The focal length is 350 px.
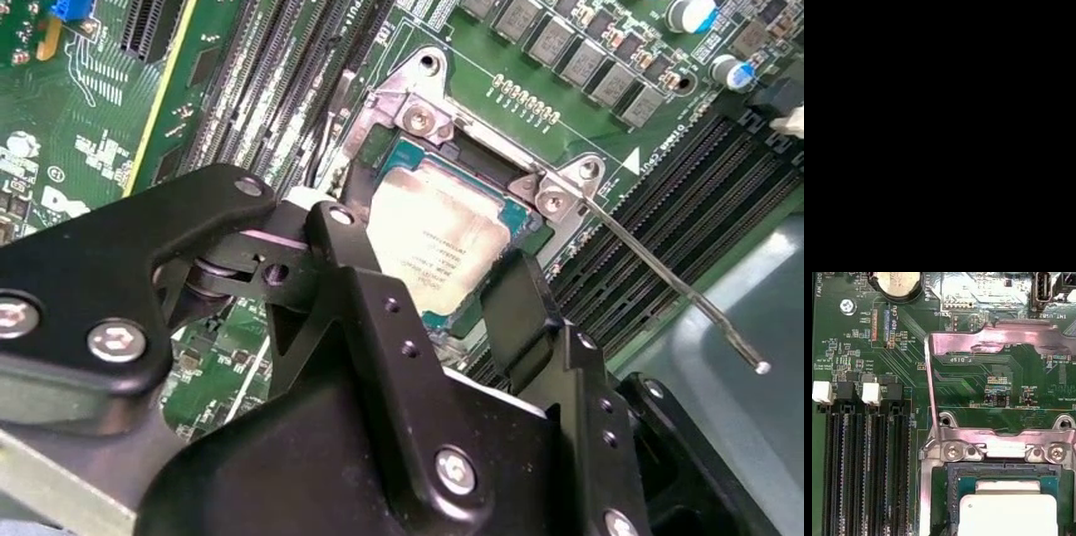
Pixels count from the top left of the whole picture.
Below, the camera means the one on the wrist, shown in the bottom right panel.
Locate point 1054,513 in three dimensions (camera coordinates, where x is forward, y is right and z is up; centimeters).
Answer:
(14.8, 4.8, -4.7)

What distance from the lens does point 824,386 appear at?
15.1cm

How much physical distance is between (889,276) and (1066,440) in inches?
4.32

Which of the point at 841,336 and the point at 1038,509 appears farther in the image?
the point at 841,336

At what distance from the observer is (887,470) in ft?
0.54

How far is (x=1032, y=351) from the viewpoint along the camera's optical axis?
0.526ft

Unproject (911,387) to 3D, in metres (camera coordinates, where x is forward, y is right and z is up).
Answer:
(0.166, -0.015, 0.008)

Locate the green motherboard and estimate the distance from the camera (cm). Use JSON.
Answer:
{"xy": [997, 391], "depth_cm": 16.2}

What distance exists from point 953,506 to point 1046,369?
0.248ft

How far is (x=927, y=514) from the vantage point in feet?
0.54

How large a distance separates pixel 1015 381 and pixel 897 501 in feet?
0.25

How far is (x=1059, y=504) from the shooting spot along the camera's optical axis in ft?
0.51

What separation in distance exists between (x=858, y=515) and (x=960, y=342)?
0.10 meters

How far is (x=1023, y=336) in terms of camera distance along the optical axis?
4.20 inches

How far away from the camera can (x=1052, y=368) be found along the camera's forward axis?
0.16 metres

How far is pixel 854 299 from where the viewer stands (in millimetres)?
168
